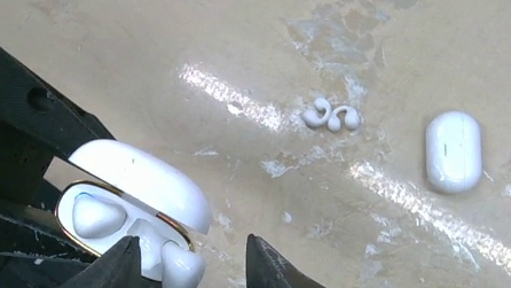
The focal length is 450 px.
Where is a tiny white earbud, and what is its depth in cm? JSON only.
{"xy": [180, 281], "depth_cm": 14.2}
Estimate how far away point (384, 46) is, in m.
0.406
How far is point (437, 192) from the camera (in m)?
0.379
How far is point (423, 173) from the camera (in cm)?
38.4
